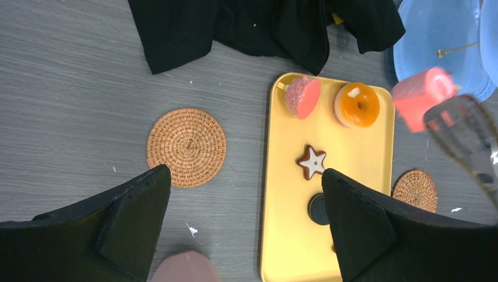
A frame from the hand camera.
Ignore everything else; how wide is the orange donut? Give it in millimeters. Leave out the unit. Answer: 68
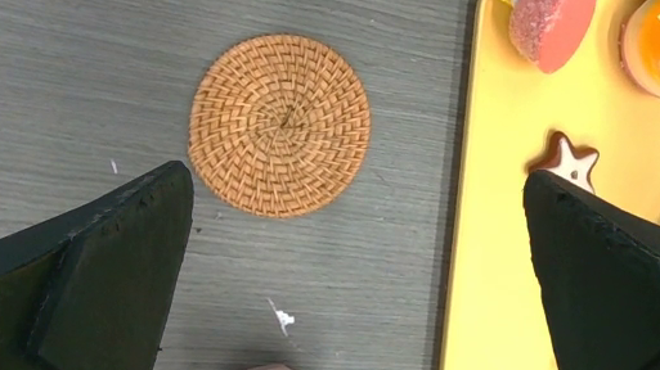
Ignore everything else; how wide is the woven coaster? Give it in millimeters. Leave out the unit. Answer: 96
